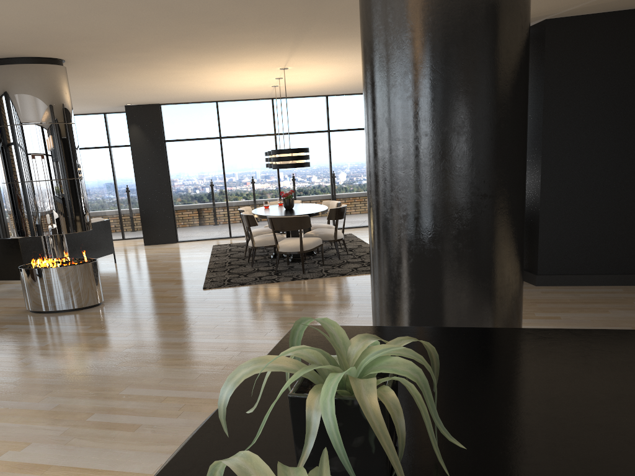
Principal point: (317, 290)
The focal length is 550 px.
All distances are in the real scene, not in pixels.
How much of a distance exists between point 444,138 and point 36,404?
3256 mm

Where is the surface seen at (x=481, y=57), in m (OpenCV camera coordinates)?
(0.69, -0.98, 2.30)

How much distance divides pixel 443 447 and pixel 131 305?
19.6 ft

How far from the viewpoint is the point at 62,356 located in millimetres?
4796

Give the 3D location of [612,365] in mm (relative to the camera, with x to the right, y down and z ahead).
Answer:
(651, 167, 1206)

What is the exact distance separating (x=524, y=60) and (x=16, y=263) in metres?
7.04

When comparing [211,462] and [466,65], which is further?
[466,65]

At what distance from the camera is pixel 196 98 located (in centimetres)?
1024

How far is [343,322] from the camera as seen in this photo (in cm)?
522

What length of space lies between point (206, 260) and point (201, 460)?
27.2 feet

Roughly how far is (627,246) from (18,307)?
699 centimetres

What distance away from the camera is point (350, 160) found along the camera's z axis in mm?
11444

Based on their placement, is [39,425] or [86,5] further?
[86,5]

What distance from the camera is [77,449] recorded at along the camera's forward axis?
10.4 ft

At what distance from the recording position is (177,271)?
825 cm

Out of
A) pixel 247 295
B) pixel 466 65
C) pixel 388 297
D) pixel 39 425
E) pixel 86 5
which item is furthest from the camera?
pixel 247 295

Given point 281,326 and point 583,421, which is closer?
point 583,421

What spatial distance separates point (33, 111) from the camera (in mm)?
5751

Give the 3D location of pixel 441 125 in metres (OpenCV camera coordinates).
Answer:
(0.52, -0.70, 2.31)

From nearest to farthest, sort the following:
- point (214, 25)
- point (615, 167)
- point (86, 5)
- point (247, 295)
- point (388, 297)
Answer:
point (388, 297) < point (86, 5) < point (214, 25) < point (615, 167) < point (247, 295)

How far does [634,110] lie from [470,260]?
420 cm

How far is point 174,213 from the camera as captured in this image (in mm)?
11175

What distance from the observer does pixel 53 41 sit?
503 cm
